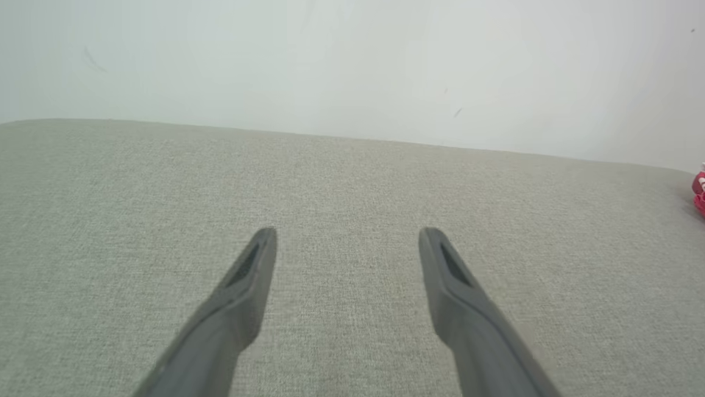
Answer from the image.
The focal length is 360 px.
The scene depth at the spot at pixel (x=531, y=75) is 600 mm.
The z-distance from the camera to the spot at pixel (x=290, y=89) is 557 mm.
From the lens, the spot at pixel (x=392, y=144) is about 434 mm away.
Between the spot at pixel (x=684, y=332) and the spot at pixel (x=321, y=157), the one lying at greater depth is the spot at pixel (x=321, y=157).
The z-distance from the camera to the spot at pixel (x=319, y=325) is 196 mm.
In camera coordinates, the spot at pixel (x=377, y=301) has a depth of 214 mm.
The Euclidean distance from the spot at pixel (x=377, y=301) to the spot at pixel (x=531, y=75) measures 548 mm.
